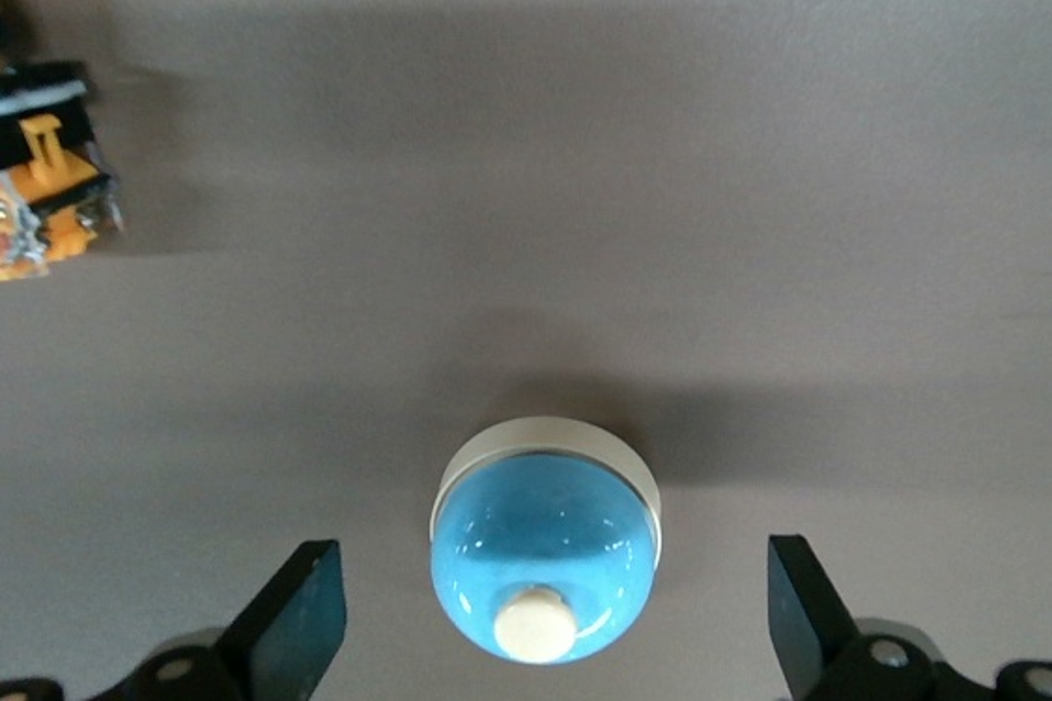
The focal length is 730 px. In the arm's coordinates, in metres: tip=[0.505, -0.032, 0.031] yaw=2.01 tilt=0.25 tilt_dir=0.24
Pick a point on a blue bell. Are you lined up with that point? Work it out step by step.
Blue bell: pixel (546, 556)
Where the gripper would land: (557, 531)
Gap right in the picture ≈ -0.003 m
Gap up in the picture ≈ -0.005 m
Picture right, in the arm's axes = (cos(yaw), sin(yaw)) = (cos(2.01), sin(2.01)) = (-0.425, 0.905)
Picture up, in the arm's axes = (-sin(yaw), cos(yaw)) = (-0.905, -0.425)
Move = gap right * picture right + gap up * picture up = -0.003 * (-0.425, 0.905) + (-0.005) * (-0.905, -0.425) = (0.006, -0.001) m
Target = tip + move = (0.505, -0.032) + (0.006, -0.001) = (0.511, -0.033) m
Distance to move = sqrt(0.006^2 + (-0.001)^2) = 0.006 m
Lined up (within 0.02 m)? 0.006 < 0.02, so yes
